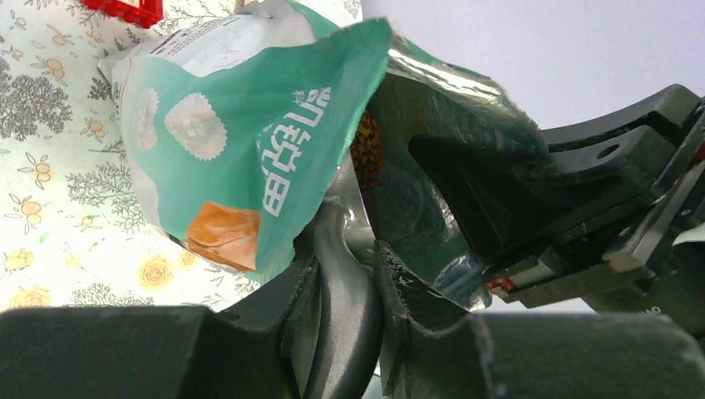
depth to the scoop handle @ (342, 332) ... 100 mm
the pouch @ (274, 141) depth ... 143 mm
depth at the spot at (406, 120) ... 202 mm
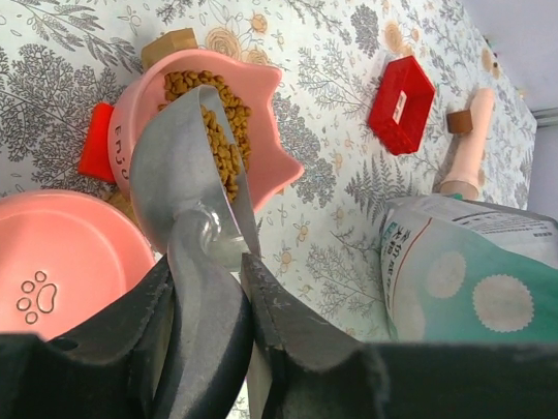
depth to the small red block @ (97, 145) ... 288 mm
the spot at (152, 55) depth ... 309 mm
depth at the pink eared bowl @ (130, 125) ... 256 mm
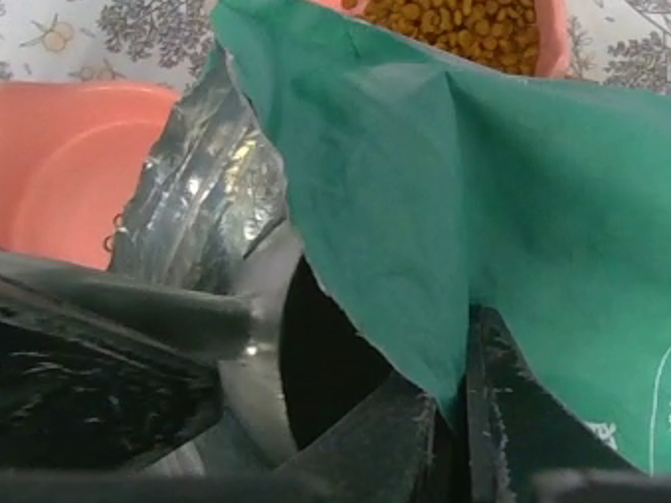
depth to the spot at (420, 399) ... 102 mm
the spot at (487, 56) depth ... 355 mm
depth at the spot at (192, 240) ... 202 mm
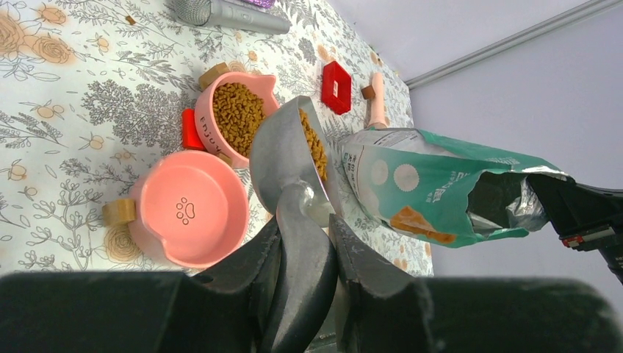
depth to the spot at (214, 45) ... 474 mm
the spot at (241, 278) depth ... 74 mm
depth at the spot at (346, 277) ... 80 mm
